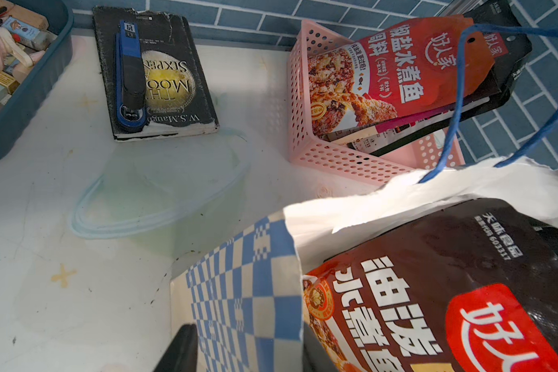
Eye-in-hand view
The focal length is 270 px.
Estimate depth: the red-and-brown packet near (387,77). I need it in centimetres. 41 cm
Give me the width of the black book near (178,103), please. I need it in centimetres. 15 cm
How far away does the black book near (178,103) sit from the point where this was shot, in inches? 16 in
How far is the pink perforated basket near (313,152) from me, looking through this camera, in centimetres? 43 cm
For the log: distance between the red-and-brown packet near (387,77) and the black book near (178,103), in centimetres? 32 cm
